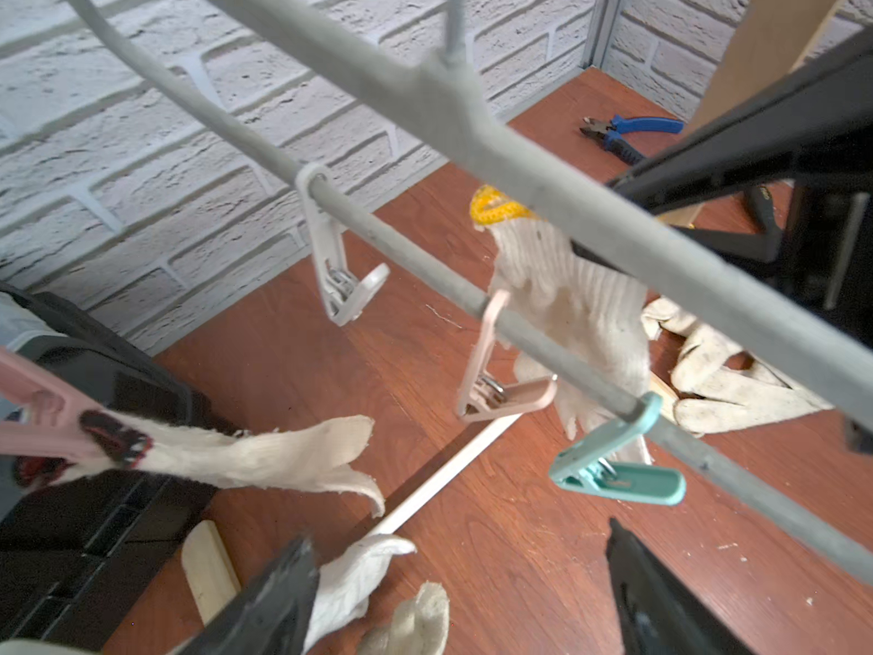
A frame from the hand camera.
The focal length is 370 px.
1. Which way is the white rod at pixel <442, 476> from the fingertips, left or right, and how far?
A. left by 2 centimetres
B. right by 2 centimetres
A
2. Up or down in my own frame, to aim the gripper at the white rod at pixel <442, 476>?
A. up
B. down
B
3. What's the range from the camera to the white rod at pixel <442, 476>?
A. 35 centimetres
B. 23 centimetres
A
